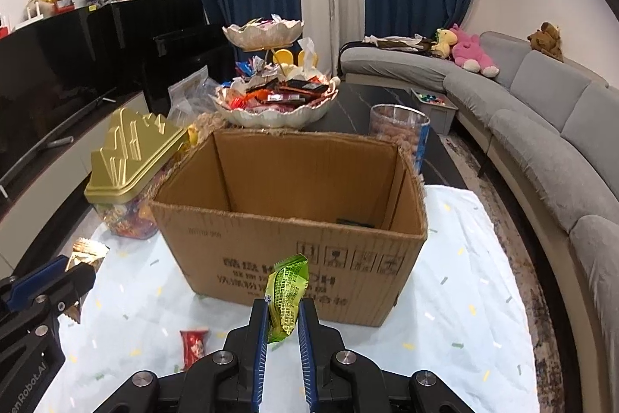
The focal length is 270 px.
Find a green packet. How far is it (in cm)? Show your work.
Pixel: (287, 285)
Endpoints: (275, 341), (293, 256)
Span in pixels = √((293 - 275)² + (341 - 256)²) = 87 px
Real span ≈ 4.1 cm
Depth = focal length · real span / span in pixels = 270 · 4.1 / 87 = 12.7 cm
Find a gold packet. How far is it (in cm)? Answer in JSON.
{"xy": [90, 252], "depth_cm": 14.0}
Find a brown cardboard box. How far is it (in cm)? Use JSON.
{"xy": [253, 199], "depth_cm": 37.1}
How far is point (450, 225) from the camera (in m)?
0.365
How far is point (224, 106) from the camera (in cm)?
47.7
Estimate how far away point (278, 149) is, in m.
0.303
